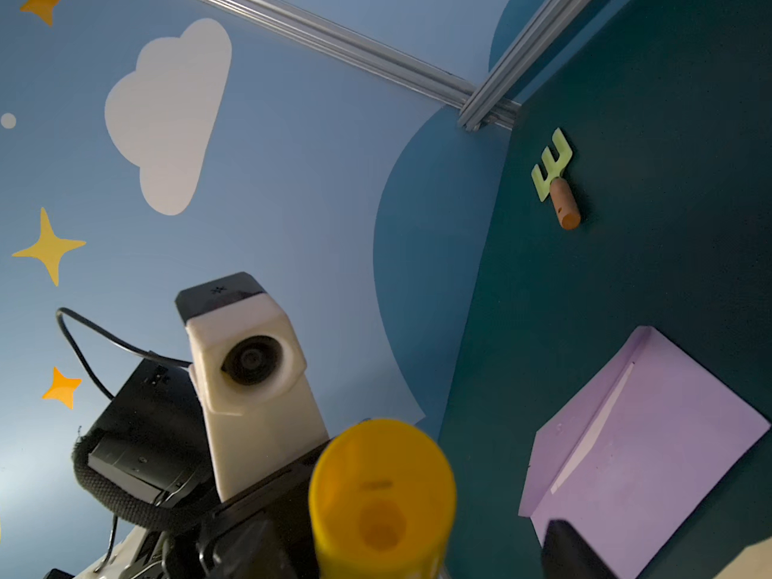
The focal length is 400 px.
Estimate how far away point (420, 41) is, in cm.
65.8
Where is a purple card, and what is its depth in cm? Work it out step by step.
Location: (652, 431)
Endpoints: (567, 403), (690, 513)
Size in pixels = √((690 - 567)² + (513 - 403)²) = 165 px
Physical size ≈ 13.0 cm
Distance = focal length · physical size / size in pixels = 400 · 13.0 / 165 = 31.5 cm
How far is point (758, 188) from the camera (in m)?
0.271
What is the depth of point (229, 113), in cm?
63.7
